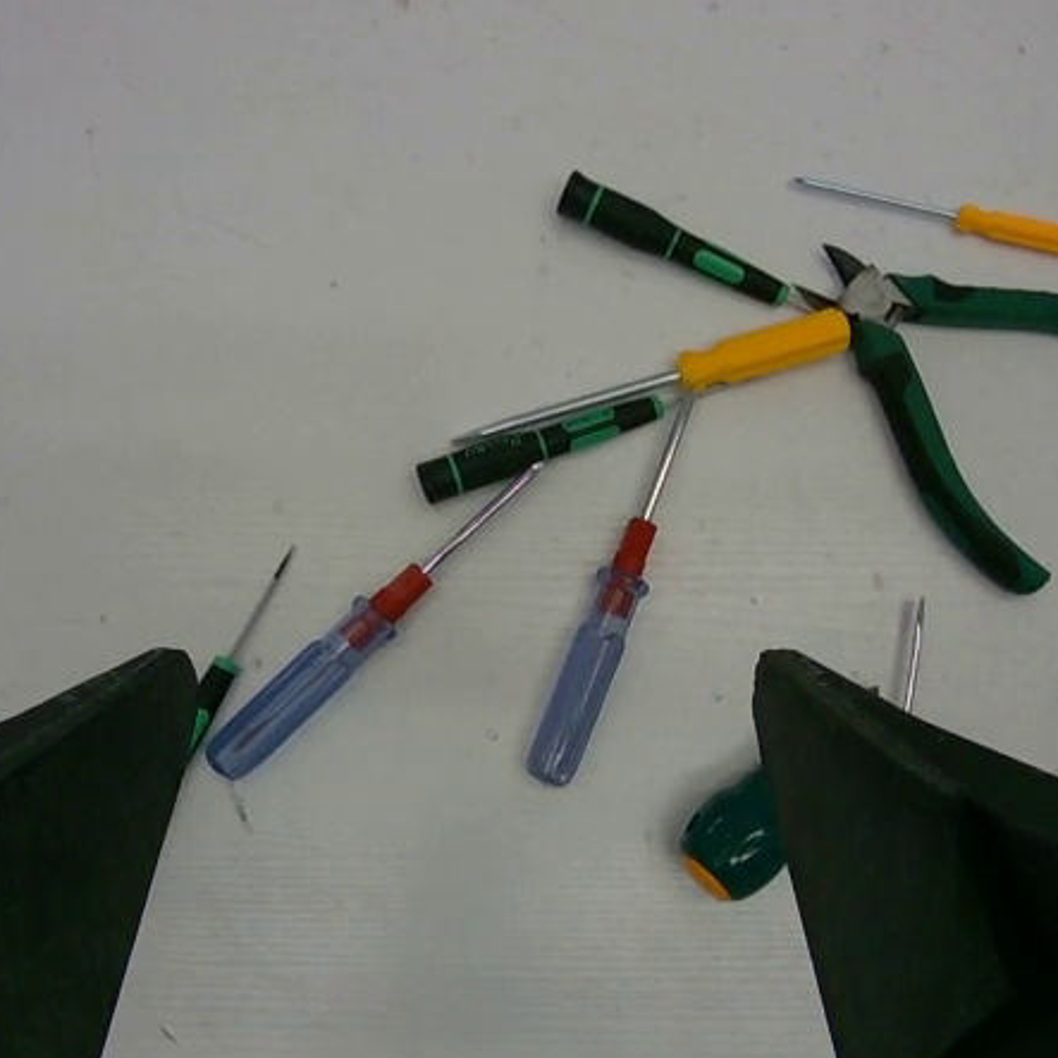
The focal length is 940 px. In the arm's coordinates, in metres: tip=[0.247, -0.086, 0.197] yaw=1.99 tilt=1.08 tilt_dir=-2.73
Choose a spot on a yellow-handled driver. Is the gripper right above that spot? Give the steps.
Yellow-handled driver: pixel (765, 349)
Spot straight below the gripper: (485, 714)
Gap right in the picture ≈ 0.107 m
Gap up in the picture ≈ 0.136 m
Picture right, in the arm's axes = (cos(yaw), sin(yaw)) = (cos(1.99), sin(1.99)) = (-0.407, 0.913)
Picture up, in the arm's axes = (-sin(yaw), cos(yaw)) = (-0.913, -0.407)
Move = gap right × picture right + gap up × picture up = 0.107 × (-0.407, 0.913) + 0.136 × (-0.913, -0.407) = (-0.168, 0.042) m
Goal = tip + move = (0.247, -0.086) + (-0.168, 0.042) = (0.079, -0.044) m
Length of the move = √((-0.168)² + 0.042²) = 0.173 m
Lined up (within 0.02 m)? 0.173 ≥ 0.02, so no
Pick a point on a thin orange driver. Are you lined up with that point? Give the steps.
Thin orange driver: pixel (980, 220)
Spot straight below the gripper: (485, 714)
Gap right in the picture ≈ 0.200 m
Gap up in the picture ≈ 0.195 m
Picture right, in the arm's axes = (cos(yaw), sin(yaw)) = (cos(1.99), sin(1.99)) = (-0.407, 0.913)
Picture up, in the arm's axes = (-sin(yaw), cos(yaw)) = (-0.913, -0.407)
Move = gap right × picture right + gap up × picture up = 0.200 × (-0.407, 0.913) + 0.195 × (-0.913, -0.407) = (-0.259, 0.103) m
Goal = tip + move = (0.247, -0.086) + (-0.259, 0.103) = (-0.012, 0.017) m
Length of the move = √((-0.259)² + 0.103²) = 0.279 m
Lined up (within 0.02 m)? 0.279 ≥ 0.02, so no
